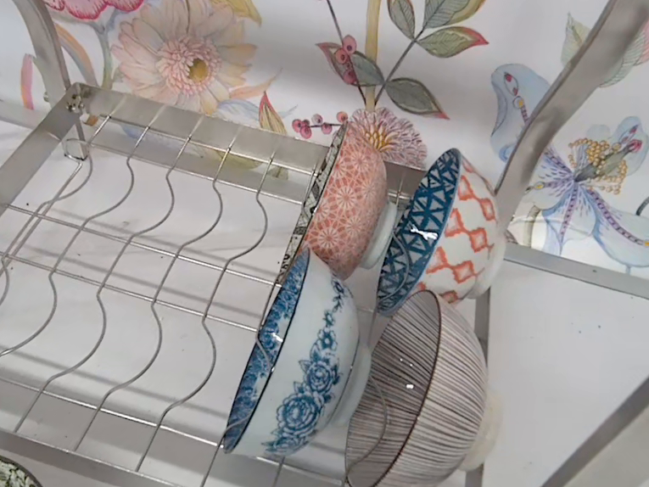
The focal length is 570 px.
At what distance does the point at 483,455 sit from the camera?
11.71 inches

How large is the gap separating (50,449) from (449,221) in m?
0.25

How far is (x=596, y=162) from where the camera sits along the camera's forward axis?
501 mm

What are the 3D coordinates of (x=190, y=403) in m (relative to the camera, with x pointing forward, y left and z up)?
(0.385, 0.094, -0.104)

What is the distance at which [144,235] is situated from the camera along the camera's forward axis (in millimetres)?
477

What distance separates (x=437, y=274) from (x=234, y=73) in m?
0.28

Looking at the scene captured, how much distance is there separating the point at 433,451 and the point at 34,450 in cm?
21.1

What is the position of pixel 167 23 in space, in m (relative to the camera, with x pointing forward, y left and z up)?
(0.510, 0.140, 0.180)

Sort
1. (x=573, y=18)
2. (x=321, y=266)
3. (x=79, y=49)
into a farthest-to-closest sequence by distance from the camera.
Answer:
1. (x=79, y=49)
2. (x=573, y=18)
3. (x=321, y=266)

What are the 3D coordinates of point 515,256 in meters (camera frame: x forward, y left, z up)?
(0.533, -0.175, -0.013)

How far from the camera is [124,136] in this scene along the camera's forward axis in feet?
1.68

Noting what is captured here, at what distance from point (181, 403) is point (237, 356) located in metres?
0.05

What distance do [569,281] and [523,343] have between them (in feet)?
0.28

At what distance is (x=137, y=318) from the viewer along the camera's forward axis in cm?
42.5

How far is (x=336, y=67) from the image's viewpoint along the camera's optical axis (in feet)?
1.65

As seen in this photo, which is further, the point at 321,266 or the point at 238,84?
the point at 238,84

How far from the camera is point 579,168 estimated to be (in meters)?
0.51

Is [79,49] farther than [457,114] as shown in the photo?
Yes

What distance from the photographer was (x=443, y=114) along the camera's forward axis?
0.51 metres

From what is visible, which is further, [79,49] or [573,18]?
[79,49]

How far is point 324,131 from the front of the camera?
0.54 meters

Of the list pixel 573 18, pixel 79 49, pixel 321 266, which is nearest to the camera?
pixel 321 266

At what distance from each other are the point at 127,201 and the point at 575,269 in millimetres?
411
